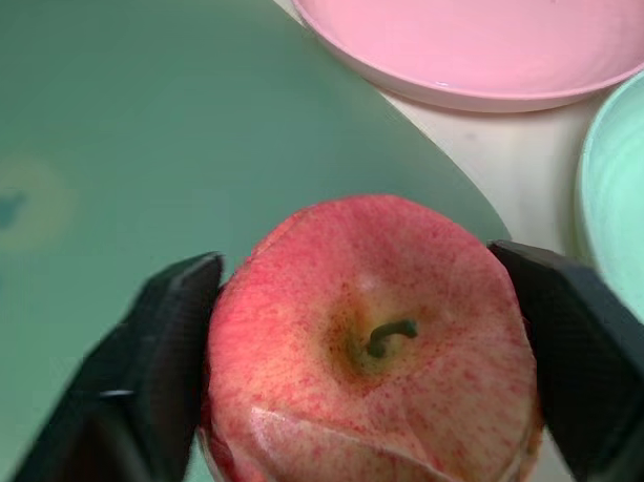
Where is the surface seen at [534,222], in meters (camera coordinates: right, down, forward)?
(0.079, -0.007, 0.156)

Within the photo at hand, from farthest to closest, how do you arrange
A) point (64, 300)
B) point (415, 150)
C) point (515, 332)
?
point (415, 150) → point (64, 300) → point (515, 332)

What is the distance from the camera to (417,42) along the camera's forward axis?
19.2 cm

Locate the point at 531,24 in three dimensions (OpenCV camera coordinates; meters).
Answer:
(0.100, -0.104, 0.199)

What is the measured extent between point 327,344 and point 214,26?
18.3cm

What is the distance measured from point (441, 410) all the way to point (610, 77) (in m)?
0.176

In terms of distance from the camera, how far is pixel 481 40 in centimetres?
19.3

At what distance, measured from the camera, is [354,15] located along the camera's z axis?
20.0 cm

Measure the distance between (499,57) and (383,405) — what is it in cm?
17.9

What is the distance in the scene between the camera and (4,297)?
13.5 cm

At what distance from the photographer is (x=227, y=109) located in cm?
17.4

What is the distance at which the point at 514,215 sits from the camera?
0.514ft

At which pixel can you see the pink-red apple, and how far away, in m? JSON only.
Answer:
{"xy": [371, 346], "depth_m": 0.072}

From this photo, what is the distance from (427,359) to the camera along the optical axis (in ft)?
0.225

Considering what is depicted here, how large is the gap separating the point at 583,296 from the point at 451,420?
0.030 metres

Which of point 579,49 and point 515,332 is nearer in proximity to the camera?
point 515,332

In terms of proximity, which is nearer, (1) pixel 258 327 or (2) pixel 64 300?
(1) pixel 258 327

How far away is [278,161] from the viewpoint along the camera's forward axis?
16.2 centimetres
